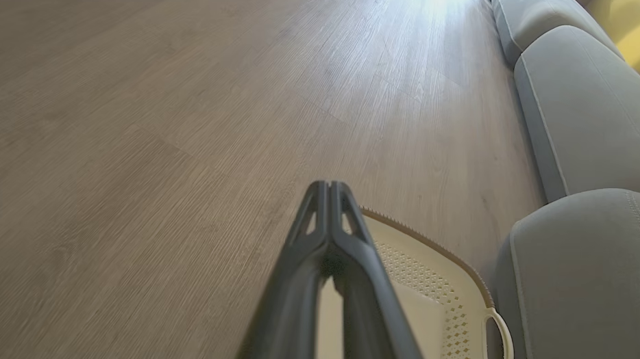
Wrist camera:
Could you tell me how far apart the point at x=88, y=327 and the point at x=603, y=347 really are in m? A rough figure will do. The distance is about 0.66 m.
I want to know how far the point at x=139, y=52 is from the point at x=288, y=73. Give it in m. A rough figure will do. Somewhere around 0.34 m.
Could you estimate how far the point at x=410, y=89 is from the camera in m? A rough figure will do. About 1.09 m from the camera.
